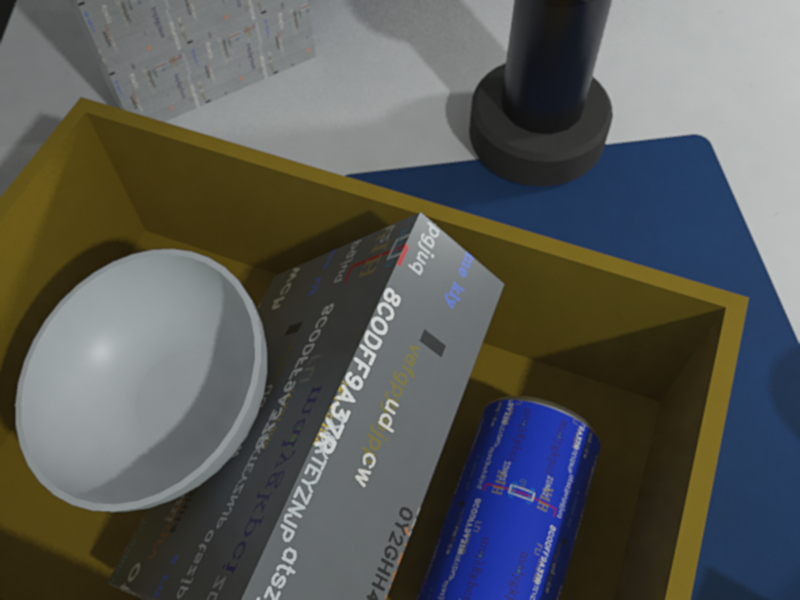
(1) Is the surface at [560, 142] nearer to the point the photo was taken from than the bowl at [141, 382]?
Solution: No
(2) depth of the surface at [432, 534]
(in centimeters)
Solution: 44.4
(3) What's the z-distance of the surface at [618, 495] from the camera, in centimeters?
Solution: 45.3
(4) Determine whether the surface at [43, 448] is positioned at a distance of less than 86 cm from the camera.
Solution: Yes
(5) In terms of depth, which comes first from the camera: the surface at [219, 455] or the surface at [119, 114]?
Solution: surface at [219, 455]
